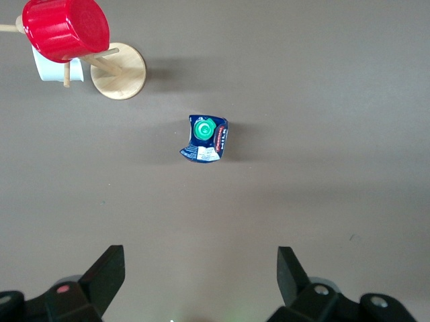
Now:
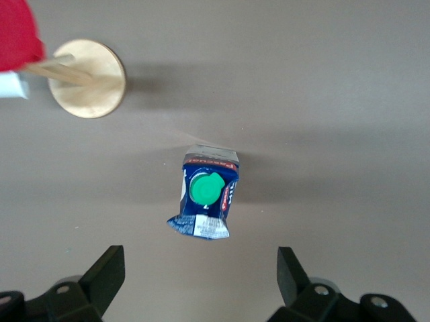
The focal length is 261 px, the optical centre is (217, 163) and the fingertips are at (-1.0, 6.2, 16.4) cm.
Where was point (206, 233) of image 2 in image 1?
[205, 158]
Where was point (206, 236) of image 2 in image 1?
[205, 160]
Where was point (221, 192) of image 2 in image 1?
[214, 131]
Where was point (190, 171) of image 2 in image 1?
[194, 118]
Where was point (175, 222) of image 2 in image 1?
[185, 150]
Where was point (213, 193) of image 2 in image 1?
[209, 132]
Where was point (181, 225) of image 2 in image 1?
[188, 152]
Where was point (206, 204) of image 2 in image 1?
[204, 139]
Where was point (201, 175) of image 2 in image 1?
[201, 120]
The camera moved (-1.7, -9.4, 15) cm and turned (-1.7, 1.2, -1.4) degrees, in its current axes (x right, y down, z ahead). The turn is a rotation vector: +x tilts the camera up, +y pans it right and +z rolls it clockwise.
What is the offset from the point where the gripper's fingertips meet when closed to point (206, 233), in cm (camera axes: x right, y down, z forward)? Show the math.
Match in image 1: (205, 158)
Lens distortion: small
With the camera's turn undone = (205, 158) rotated by (1.7, -1.2, 1.4) degrees = (200, 150)
Parallax in y = 150 - 233 = -83 px
Pixels from centre = 150 - 163 = -13 px
Depth = (focal length × move down - pixels from centre × move ahead) / parallax = (261 × (-9.4) - (-13) × 15) / (-83) = (-2453.4 - (-195)) / (-83) = -2258.4 / (-83) = 27.2 cm
Right of the camera = (x - centre x) × depth / focal length = (206 - 217) × 27.2 / 261 = -1.1 cm
Down from the camera = (y - centre y) × depth / focal length = (233 - 163) × 27.2 / 261 = 7.3 cm
Offset = (right, down, depth) - fingertips = (-1.1, 7.3, 27.2) - (-1.0, 6.2, 16.4) = (-0.1, 1.1, 10.8) cm
Between the fingers? no
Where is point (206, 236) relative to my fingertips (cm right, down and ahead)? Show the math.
Match in image 1: (205, 160)
Lens distortion: small
With the camera's turn undone = (205, 160) rotated by (1.7, -1.2, 1.4) degrees = (200, 152)
Parallax in y = 152 - 236 = -84 px
Pixels from centre = 152 - 163 = -11 px
Depth = (focal length × move down - pixels from centre × move ahead) / parallax = (261 × (-9.4) - (-11) × 15) / (-84) = (-2453.4 - (-165)) / (-84) = -2288.4 / (-84) = 27.2 cm
Right of the camera = (x - centre x) × depth / focal length = (206 - 217) × 27.2 / 261 = -1.1 cm
Down from the camera = (y - centre y) × depth / focal length = (236 - 163) × 27.2 / 261 = 7.6 cm
Offset = (right, down, depth) - fingertips = (-1.1, 7.6, 27.2) - (-1.0, 6.2, 16.4) = (-0.1, 1.4, 10.8) cm
Between the fingers? no
